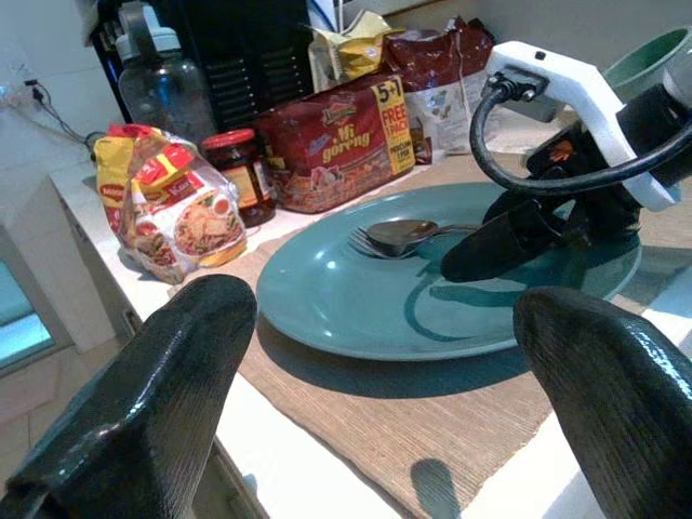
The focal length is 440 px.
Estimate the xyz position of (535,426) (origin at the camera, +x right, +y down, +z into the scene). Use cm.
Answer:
(8.0, 7.2, 19.1)

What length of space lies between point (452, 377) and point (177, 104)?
449mm

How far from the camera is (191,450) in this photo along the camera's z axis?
0.073m

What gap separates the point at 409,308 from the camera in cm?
28.1

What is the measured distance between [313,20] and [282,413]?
2.184 feet

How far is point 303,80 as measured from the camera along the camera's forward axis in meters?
0.697

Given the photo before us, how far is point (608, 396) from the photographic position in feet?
0.230

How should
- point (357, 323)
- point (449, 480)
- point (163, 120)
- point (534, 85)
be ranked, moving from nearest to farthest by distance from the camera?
point (449, 480)
point (534, 85)
point (357, 323)
point (163, 120)

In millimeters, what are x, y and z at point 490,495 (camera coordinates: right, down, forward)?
(53, 90, 168)

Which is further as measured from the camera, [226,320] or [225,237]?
[225,237]

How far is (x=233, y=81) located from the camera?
636 millimetres

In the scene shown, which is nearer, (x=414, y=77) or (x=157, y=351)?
(x=157, y=351)

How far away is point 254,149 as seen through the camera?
50.8 centimetres

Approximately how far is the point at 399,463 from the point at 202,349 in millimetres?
143

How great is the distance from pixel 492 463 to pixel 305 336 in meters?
0.108

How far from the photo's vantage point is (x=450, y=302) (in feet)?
0.906

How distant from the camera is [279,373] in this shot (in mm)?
260

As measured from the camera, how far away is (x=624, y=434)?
6.7 centimetres

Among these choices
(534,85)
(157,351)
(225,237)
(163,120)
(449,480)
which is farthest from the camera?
(163,120)

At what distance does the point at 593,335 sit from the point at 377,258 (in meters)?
0.275

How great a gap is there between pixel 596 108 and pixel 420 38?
43.1cm

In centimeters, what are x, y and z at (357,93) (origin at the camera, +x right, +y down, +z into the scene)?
(0.7, -19.6, 51.4)

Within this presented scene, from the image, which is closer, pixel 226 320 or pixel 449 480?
pixel 226 320
